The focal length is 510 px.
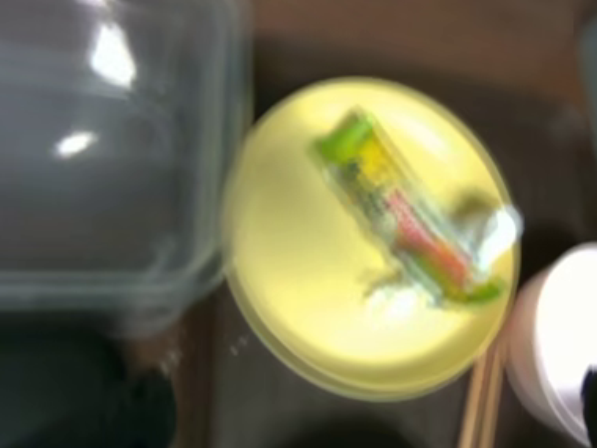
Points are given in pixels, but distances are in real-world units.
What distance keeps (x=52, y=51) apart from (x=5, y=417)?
0.588 feet

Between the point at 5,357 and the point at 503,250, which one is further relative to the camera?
the point at 503,250

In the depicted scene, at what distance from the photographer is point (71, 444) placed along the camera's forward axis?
7.1 cm

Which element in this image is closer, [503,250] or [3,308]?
[3,308]

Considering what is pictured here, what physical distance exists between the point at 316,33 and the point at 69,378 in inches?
9.65

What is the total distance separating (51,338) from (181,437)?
7.5cm

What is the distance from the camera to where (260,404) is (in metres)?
0.269

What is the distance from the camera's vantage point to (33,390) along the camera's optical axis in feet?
0.805

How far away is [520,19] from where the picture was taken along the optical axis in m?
0.407

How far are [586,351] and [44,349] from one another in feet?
1.062

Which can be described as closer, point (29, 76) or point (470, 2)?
point (29, 76)

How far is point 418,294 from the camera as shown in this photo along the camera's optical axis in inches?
12.17

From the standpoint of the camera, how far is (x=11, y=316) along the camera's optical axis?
23.9 cm

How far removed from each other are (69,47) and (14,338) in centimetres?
15.0

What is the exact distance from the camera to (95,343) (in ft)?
0.843

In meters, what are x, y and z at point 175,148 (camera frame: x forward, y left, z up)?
(0.288, 0.065, 0.041)

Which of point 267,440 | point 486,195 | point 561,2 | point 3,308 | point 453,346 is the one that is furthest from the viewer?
point 561,2

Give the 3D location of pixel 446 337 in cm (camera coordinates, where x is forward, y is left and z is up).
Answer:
(30.2, -9.1, -6.9)

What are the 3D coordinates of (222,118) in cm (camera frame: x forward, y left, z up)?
(19.3, 2.7, 3.9)

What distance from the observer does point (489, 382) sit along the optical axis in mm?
305

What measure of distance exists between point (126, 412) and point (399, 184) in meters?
0.240

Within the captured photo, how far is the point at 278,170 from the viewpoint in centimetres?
29.8

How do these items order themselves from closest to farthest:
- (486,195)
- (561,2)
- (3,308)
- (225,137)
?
(225,137), (3,308), (486,195), (561,2)
